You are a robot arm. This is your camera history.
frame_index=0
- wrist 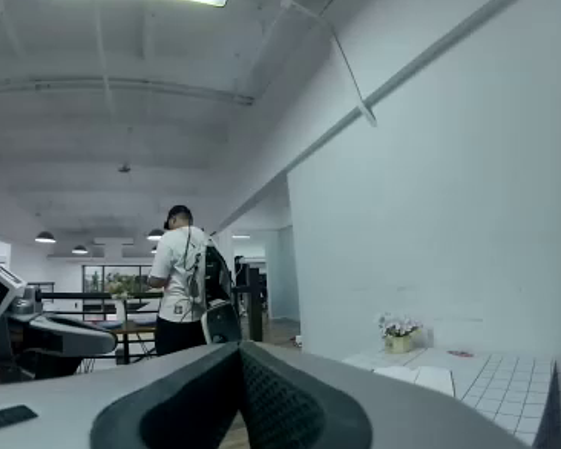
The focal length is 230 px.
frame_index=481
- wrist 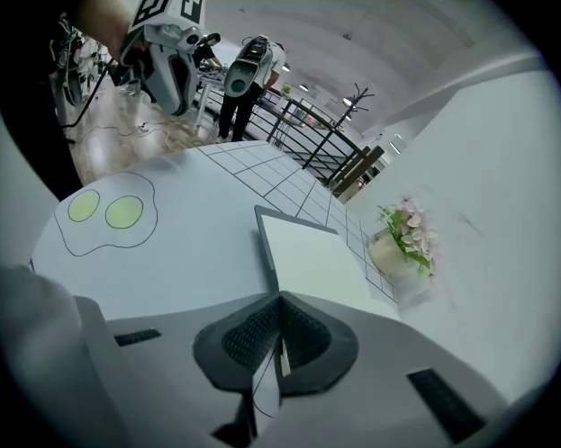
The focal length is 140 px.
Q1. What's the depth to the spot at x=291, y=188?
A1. 0.31 m.

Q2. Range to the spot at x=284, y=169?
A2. 0.36 m.

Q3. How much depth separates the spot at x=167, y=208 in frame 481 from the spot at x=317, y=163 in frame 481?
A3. 2.44 m.

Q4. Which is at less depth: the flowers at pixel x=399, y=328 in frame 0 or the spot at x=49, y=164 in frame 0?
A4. The flowers at pixel x=399, y=328 in frame 0.

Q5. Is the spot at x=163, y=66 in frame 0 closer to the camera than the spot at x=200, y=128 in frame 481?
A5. No.

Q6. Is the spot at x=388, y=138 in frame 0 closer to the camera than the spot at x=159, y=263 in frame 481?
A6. No.

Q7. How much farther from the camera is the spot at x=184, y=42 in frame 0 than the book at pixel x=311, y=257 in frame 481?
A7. 1.72 m.

